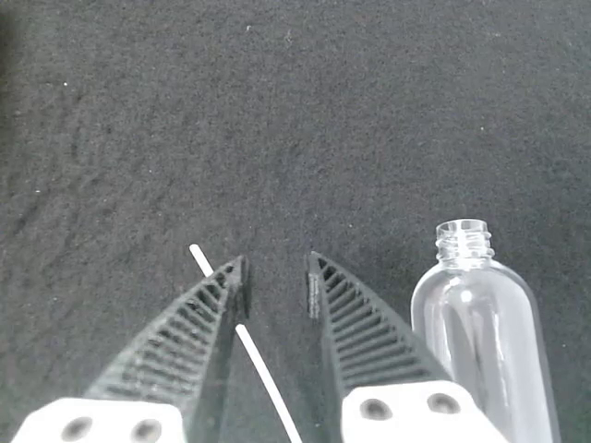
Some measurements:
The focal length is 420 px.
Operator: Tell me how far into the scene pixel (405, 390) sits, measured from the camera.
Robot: 7.0 centimetres
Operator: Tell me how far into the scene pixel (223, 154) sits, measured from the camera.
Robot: 18.8 centimetres
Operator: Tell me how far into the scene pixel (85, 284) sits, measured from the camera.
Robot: 17.0 centimetres
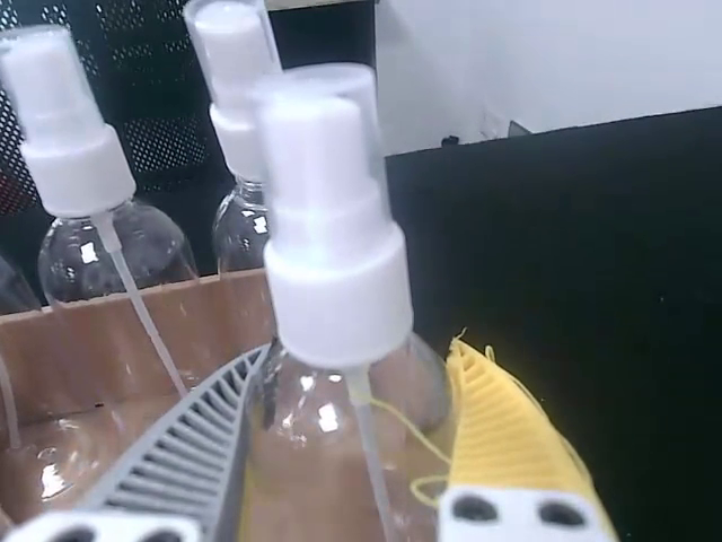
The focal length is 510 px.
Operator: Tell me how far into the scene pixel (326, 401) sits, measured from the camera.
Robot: 9.5 centimetres
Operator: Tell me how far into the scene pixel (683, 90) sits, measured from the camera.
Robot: 82.3 centimetres
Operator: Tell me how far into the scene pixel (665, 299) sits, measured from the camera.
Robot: 26.2 centimetres
